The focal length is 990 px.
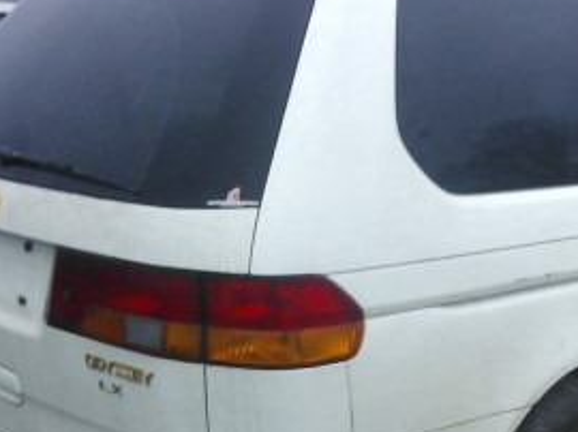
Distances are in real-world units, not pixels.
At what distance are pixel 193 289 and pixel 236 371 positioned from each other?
18cm

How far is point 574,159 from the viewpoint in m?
2.47

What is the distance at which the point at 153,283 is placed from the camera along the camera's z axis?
2.06 meters

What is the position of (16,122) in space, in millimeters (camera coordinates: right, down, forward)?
(-667, -224, 2622)

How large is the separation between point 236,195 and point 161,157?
249mm

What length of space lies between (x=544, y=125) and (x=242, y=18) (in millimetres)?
791

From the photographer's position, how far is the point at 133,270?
210cm

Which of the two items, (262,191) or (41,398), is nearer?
(262,191)

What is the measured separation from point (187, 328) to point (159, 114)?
0.51 meters

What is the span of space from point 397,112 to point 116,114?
0.65 m

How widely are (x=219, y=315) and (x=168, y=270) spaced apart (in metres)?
0.15

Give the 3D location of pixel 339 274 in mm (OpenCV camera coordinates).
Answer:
(100, 117, 1970)

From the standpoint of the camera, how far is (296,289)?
76.4 inches

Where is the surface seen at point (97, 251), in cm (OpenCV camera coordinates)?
(-40, 8, 217)

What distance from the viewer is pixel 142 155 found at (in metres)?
2.21

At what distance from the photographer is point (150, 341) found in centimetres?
208

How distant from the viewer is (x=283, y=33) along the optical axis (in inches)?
84.0

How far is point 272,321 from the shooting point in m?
1.94

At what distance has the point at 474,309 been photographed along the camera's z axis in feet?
7.07
